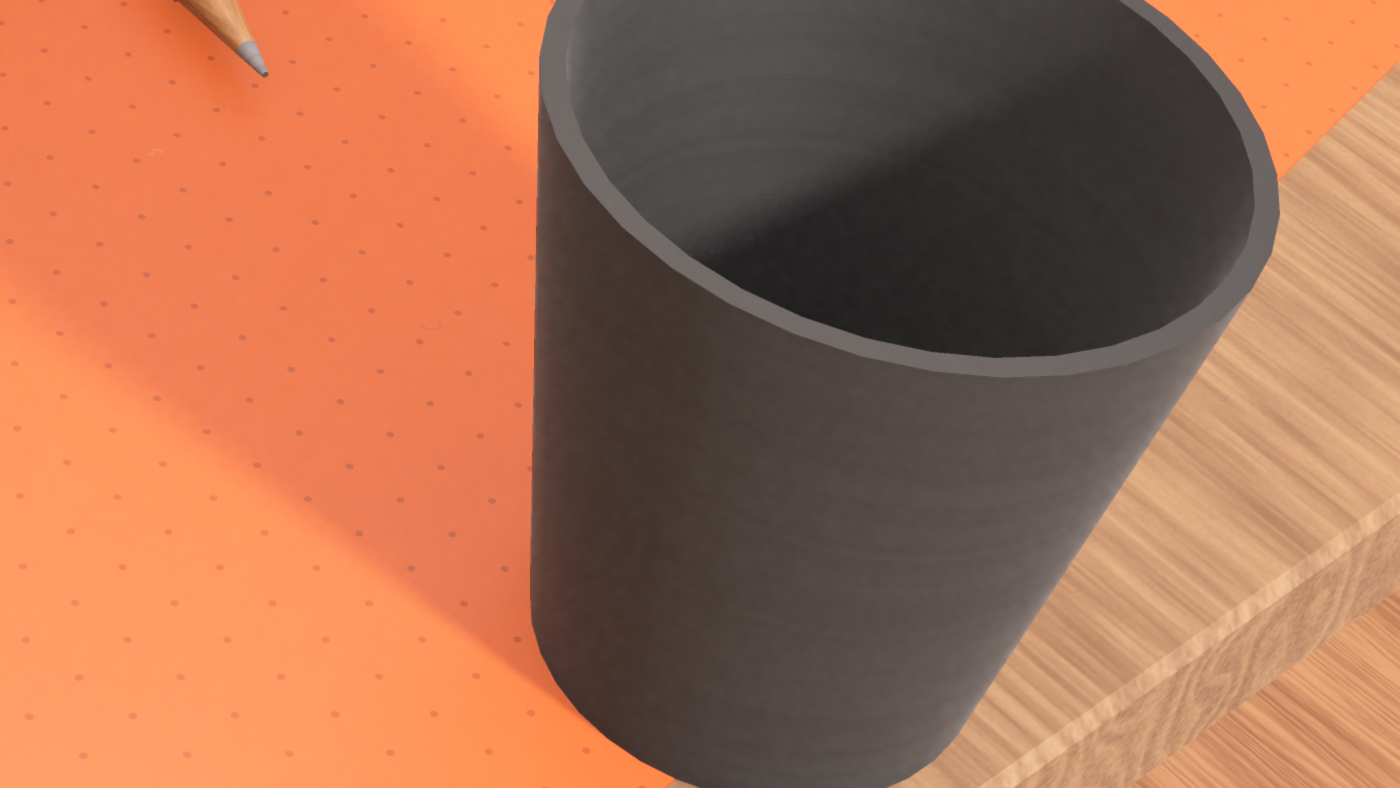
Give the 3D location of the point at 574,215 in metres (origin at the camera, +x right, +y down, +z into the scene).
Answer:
(-0.014, -0.020, 0.354)

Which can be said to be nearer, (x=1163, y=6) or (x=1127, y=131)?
(x=1127, y=131)

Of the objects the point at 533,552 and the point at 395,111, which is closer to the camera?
the point at 533,552

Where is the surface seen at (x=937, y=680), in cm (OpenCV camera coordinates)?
(2.9, 3.5, 39.0)

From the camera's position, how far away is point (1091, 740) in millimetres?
431

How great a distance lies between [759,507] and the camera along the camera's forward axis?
1.182 ft

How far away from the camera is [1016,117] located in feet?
1.34

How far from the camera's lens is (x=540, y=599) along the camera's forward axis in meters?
0.41

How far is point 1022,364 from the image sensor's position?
13.43 inches

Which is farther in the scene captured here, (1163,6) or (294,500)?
(1163,6)

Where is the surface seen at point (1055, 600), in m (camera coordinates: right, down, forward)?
(0.049, 0.028, 0.443)

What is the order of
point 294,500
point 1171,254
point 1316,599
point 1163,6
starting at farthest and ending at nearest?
1. point 1163,6
2. point 1316,599
3. point 294,500
4. point 1171,254

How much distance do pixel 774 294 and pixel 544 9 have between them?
0.348 feet

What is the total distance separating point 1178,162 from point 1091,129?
0.051ft

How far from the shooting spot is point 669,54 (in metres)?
0.40

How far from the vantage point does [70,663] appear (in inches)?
15.71

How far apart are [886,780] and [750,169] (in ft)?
0.26

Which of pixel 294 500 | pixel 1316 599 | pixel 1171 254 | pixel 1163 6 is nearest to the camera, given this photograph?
pixel 1171 254

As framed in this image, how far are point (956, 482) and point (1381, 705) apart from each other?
48.87 inches

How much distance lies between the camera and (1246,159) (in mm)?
376

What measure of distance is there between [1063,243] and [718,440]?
7.4 centimetres

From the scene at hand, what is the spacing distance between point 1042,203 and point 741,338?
0.08 meters

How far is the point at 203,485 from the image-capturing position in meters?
0.43
